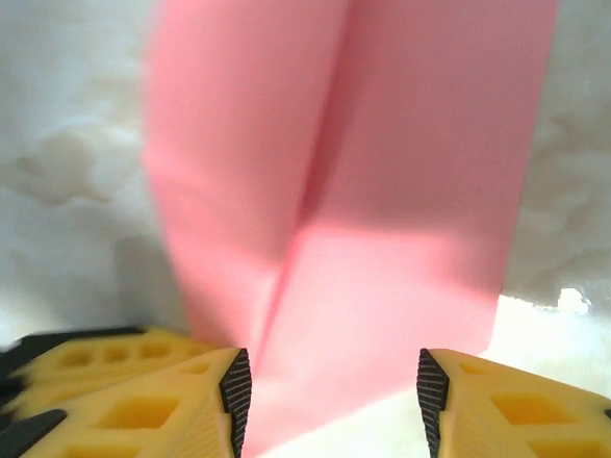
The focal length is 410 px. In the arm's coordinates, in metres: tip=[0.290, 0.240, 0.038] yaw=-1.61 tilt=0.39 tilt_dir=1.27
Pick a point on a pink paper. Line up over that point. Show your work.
Pink paper: pixel (344, 104)
Going straight down, the gripper lands at: (374, 297)
Offset right in the image ≈ -0.009 m
Offset up in the image ≈ 0.056 m
Image right, in the arm's axes = (cos(yaw), sin(yaw)) = (cos(-1.61), sin(-1.61)) = (-0.039, -0.999)
Image up, in the arm's axes = (-sin(yaw), cos(yaw)) = (0.999, -0.039)
Move = offset right × image right + offset up × image up = -0.009 × (-0.039, -0.999) + 0.056 × (0.999, -0.039) = (0.056, 0.007) m
Target = tip + move = (0.290, 0.240) + (0.056, 0.007) = (0.346, 0.247) m
Length of the move = √(0.056² + 0.007²) = 0.056 m
Lined up before moving (within 0.02 m)? 0.056 ≥ 0.02, so no
